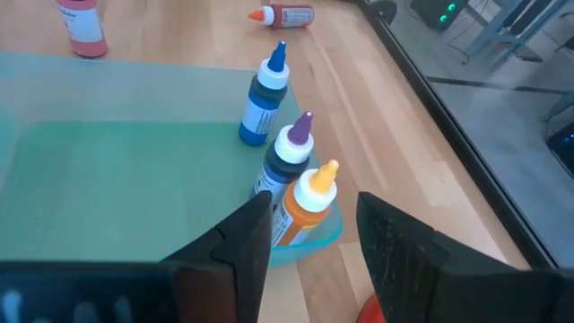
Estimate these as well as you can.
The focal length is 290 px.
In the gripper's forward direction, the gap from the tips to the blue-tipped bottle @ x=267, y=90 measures 17.7 centimetres.
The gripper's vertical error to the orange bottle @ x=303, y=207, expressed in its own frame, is 4.5 centimetres down.
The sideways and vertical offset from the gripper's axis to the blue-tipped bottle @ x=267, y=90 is 2.8 centimetres to the left and 2.2 centimetres up.
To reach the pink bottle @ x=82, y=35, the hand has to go left.
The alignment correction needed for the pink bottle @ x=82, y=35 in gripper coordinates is 23.0 centimetres to the left and 7.3 centimetres up.
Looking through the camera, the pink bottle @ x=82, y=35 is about 31.1 centimetres away.
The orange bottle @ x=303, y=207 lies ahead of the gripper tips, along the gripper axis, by 8.2 centimetres.
